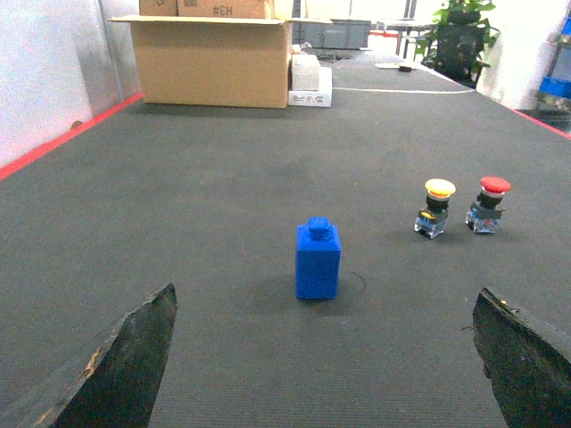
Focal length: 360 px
The point at (497, 365) is how far from the camera, in metres? Format: JSON

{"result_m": 0.088}

distance camera the point at (127, 285)
(in metres) Format: JSON

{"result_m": 0.423}

Which is at less depth: the point at (362, 315) or the point at (541, 390)? Format: JSON

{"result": "point at (541, 390)"}

Say the depth of the point at (338, 159). (in metres) Format: JSON

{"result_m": 0.783}

What's the distance to the point at (136, 226) from the camera position, in metres? Format: JSON

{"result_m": 0.535}

If I drew a straight line from the point at (541, 390) to the point at (127, 285), how long would it be, in metres? Format: JSON

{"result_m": 0.430}

Can you tell how far the point at (220, 14) is from the camera, in metres? Format: JSON

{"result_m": 1.030}

